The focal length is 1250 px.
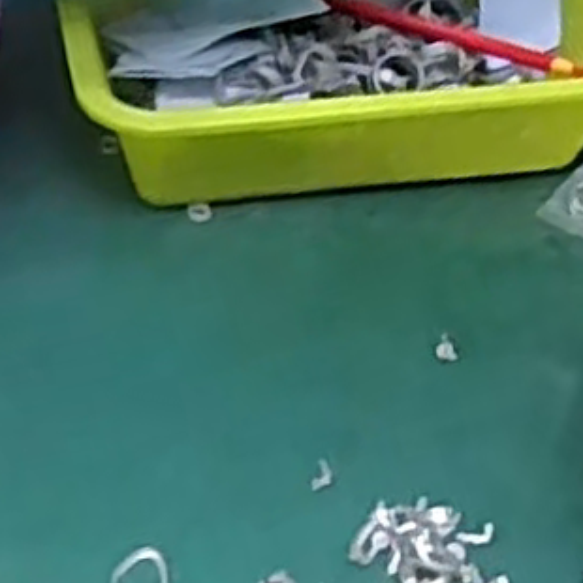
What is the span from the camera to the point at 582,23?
0.630m

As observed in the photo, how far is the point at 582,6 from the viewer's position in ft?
2.076

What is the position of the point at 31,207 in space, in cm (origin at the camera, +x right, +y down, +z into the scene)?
(-12.1, -3.9, 57.6)

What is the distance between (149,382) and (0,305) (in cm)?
8.0

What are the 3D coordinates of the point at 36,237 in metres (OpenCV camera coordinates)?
(-0.116, -0.025, 0.564)

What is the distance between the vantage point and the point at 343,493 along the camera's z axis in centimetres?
47.7

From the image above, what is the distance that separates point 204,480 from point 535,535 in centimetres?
12.4

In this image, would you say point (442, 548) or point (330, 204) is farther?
point (330, 204)

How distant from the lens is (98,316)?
0.530 metres

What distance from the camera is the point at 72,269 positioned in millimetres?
551

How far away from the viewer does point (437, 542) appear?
46.3 cm

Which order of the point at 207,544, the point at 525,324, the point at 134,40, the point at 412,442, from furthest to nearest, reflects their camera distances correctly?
the point at 134,40 → the point at 525,324 → the point at 412,442 → the point at 207,544

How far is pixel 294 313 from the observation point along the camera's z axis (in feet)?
1.789

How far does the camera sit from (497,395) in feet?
1.718

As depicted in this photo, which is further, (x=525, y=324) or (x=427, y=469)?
(x=525, y=324)

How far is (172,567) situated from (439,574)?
0.313 feet

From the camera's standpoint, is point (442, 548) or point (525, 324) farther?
point (525, 324)

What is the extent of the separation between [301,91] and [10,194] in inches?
5.89

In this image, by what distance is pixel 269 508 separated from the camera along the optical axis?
18.48 inches

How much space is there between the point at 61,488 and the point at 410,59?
0.292 meters

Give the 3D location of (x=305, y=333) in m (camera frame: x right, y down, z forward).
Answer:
(0.006, 0.018, 0.538)

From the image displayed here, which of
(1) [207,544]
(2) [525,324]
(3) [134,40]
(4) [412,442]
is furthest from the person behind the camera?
(3) [134,40]

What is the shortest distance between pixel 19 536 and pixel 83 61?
0.704 ft
